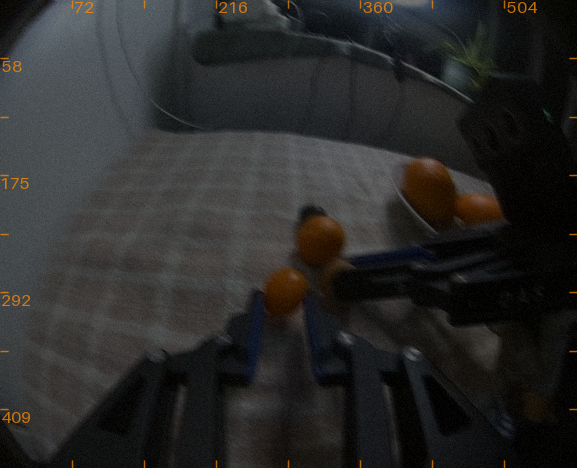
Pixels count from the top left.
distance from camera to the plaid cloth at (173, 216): 17.9 centimetres
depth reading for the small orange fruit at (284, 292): 11.6 centimetres
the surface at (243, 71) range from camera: 35.9 centimetres
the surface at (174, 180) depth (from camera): 21.8 centimetres
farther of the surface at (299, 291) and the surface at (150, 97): The surface at (150, 97)
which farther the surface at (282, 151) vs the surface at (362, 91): The surface at (362, 91)
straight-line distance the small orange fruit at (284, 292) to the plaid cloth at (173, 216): 12.6 centimetres
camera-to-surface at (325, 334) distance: 8.3 centimetres
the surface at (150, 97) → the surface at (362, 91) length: 43.3 centimetres
